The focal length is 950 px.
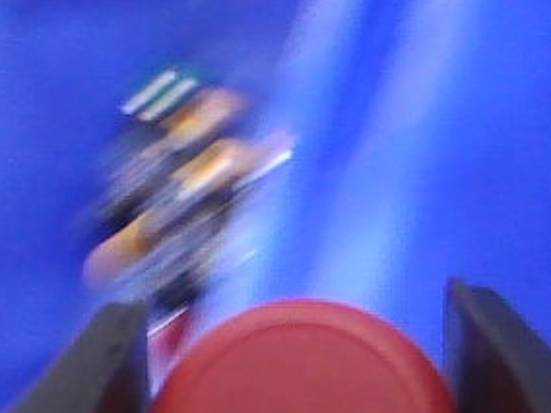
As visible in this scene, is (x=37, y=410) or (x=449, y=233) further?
(x=449, y=233)

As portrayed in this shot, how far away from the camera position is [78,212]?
2.087ft

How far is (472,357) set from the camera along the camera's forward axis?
0.10m

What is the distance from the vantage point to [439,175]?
234mm

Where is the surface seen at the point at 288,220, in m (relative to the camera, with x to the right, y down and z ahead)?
(0.004, 0.004, 0.272)

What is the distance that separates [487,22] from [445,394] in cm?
14.9

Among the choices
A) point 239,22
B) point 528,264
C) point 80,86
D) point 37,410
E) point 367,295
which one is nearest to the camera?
point 37,410

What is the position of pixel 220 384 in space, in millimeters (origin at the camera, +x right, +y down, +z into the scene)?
(-6, 18, 102)

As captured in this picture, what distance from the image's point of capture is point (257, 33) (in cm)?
53.0

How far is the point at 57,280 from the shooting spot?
0.64m

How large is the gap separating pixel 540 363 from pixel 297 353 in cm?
2.5

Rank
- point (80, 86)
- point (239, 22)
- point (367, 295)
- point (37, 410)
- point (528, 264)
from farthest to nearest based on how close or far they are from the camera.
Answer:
point (80, 86) → point (239, 22) → point (528, 264) → point (367, 295) → point (37, 410)

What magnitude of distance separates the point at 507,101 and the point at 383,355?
0.503 ft

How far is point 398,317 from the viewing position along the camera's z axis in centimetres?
23.4

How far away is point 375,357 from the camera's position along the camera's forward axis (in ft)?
0.34

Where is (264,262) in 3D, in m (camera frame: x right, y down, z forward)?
(-0.003, 0.016, 0.271)

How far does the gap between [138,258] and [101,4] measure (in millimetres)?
158

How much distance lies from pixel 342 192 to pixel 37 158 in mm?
380

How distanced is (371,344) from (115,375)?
0.089 ft

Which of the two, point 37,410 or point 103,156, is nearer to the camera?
point 37,410

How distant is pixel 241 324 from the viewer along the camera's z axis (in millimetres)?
106

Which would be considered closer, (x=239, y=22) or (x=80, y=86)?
(x=239, y=22)

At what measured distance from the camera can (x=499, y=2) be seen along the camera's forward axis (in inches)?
9.22
